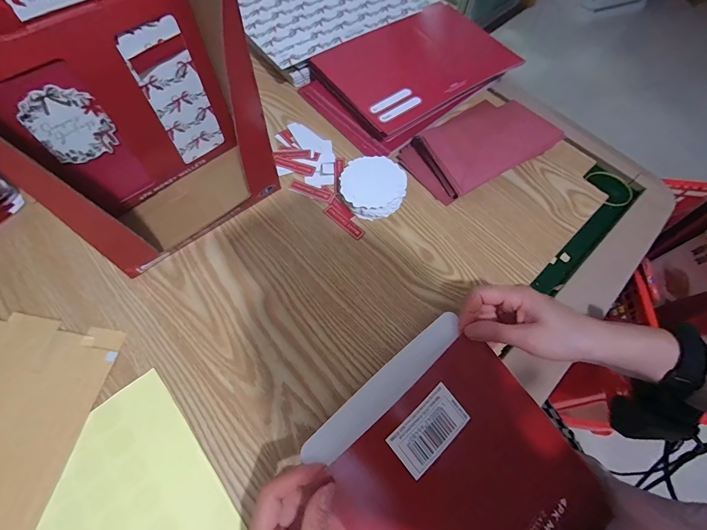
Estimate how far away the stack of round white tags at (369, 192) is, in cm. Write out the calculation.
Edges: (339, 186), (407, 186)
Physical span ≈ 8.5 cm
Apparent span = 407 - 339 = 68 px
Focal length ≈ 330 px
Distance = focal length · physical span / apparent span = 330 · 8.5 / 68 = 41.2 cm
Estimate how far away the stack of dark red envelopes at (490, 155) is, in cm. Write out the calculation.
Edges: (414, 177), (535, 113)
Physical span ≈ 18.4 cm
Apparent span = √((535 - 414)² + (177 - 113)²) = 137 px
Distance = focal length · physical span / apparent span = 330 · 18.4 / 137 = 44.3 cm
